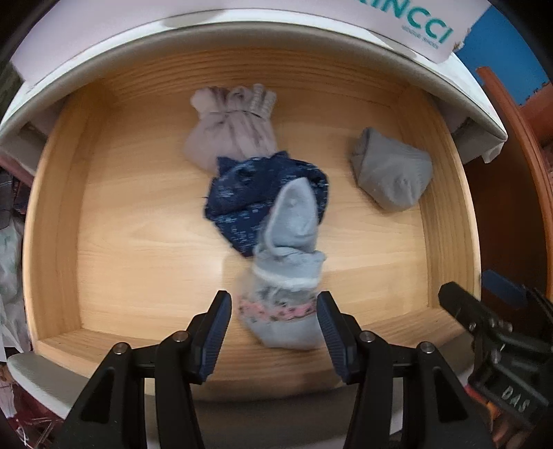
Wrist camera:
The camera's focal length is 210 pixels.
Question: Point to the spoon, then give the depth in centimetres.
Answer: There isn't a spoon in this view.

Question: is there a pale blue underwear here
Answer: yes

Question: Where in the image do you see the drawer, and how far from the camera (in centimetres)?
Answer: (138, 242), 17.2 centimeters

